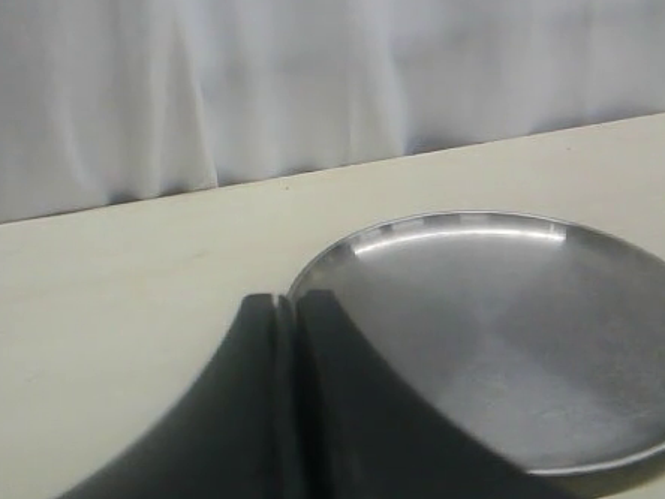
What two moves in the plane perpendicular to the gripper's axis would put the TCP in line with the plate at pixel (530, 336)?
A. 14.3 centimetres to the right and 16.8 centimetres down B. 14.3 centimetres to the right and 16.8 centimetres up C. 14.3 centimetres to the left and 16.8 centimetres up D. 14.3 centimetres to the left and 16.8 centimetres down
A
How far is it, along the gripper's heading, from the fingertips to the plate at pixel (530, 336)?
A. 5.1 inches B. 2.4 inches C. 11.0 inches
C
